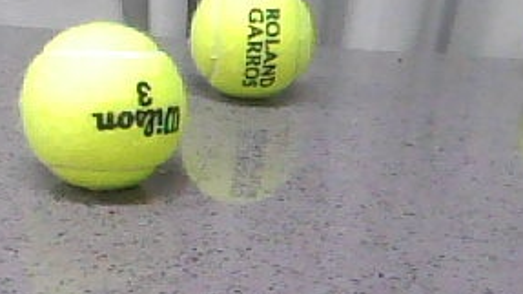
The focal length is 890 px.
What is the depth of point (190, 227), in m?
0.353
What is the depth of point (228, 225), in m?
0.357
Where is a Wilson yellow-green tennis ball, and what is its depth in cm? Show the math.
Location: (104, 99)
Opposite edges: (45, 163), (160, 48)
Size in pixels = √((160 - 45)² + (163 - 48)²) = 163 px
Actual size ≈ 6.5 cm
Distance = focal length · actual size / size in pixels = 890 · 6.5 / 163 = 35.5 cm
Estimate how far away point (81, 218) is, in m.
0.356
